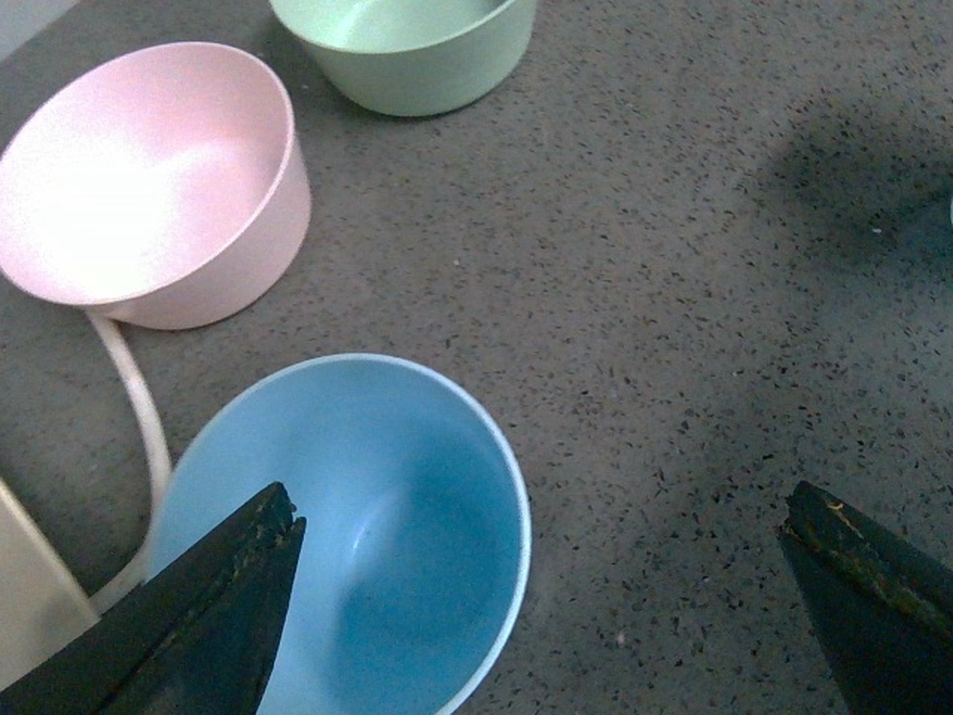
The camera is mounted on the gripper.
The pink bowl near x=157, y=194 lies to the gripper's left.
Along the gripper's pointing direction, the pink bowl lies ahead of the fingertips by 19.3 cm.
